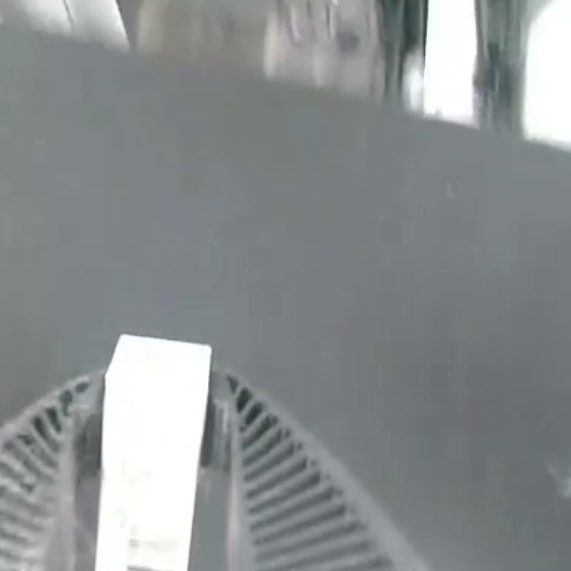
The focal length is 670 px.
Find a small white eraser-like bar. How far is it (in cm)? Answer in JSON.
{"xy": [136, 522], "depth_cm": 12.2}
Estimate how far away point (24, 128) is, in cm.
32.6
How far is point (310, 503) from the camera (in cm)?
9.7
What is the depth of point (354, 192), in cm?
32.7
